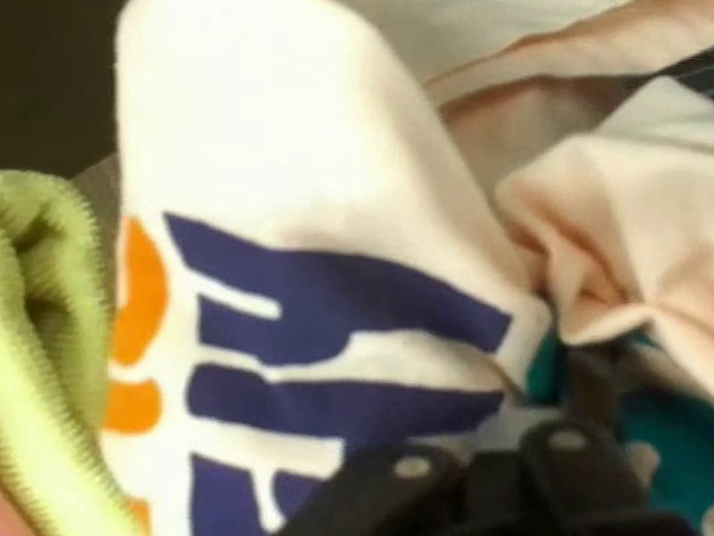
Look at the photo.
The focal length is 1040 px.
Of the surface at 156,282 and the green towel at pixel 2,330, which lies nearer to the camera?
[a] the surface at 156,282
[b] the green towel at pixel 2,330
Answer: [a] the surface at 156,282
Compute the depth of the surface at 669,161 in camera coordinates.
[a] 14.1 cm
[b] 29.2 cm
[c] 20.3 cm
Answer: [a] 14.1 cm
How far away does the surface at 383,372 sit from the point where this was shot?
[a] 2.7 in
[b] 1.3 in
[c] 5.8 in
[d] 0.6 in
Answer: [c] 5.8 in
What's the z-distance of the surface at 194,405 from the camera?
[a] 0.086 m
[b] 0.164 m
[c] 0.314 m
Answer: [b] 0.164 m
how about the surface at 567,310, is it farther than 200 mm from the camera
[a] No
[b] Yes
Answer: [a] No
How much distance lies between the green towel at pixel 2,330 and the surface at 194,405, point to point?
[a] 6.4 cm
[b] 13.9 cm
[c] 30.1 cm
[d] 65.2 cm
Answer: [a] 6.4 cm
